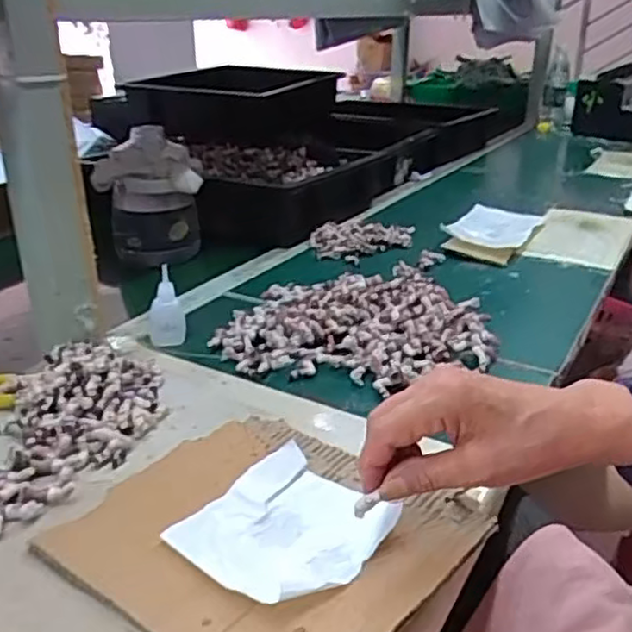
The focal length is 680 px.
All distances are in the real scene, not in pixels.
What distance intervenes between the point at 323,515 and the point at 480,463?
12.8 centimetres

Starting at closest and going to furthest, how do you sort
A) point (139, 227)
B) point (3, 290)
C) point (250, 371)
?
point (250, 371)
point (139, 227)
point (3, 290)

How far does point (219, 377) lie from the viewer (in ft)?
2.12

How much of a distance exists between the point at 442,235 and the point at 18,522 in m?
0.71

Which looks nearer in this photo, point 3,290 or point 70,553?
point 70,553

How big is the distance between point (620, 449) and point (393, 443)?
0.12 m

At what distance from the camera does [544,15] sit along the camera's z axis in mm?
1885

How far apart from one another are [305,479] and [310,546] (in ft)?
0.21

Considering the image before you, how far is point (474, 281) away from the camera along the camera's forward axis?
86.9 centimetres

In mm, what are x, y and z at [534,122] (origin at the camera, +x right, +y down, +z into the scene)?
(602, -535, 1870)

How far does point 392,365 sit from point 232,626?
1.048 feet

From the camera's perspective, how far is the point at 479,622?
0.48 m

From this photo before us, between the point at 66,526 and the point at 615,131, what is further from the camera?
the point at 615,131

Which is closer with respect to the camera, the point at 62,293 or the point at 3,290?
the point at 62,293

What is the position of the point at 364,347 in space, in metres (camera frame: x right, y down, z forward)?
(0.047, 0.031, 0.664)

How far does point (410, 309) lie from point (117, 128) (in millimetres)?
816

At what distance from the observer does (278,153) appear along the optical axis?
1180 mm

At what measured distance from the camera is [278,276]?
89.8cm

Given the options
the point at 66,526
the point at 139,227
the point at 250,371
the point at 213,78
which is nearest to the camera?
the point at 66,526

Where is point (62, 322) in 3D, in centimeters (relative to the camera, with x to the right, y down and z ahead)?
(-23.4, 0.6, 63.6)

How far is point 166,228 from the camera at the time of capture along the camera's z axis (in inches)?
37.89

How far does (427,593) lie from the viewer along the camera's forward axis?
0.38 metres

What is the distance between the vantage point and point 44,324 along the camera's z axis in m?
0.63
